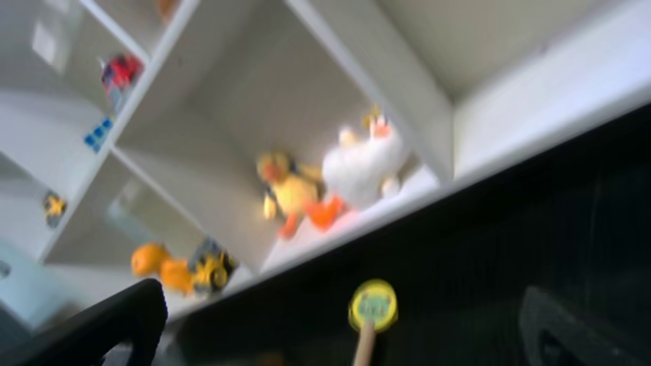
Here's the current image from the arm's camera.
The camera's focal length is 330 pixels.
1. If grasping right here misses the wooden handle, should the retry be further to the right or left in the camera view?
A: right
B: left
A: right
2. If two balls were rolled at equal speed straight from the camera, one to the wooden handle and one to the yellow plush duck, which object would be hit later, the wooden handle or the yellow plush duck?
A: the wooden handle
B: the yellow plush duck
B: the yellow plush duck
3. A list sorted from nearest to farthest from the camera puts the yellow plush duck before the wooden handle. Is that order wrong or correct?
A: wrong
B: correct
A: wrong
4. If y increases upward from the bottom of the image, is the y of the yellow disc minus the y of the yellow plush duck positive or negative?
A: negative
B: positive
A: negative
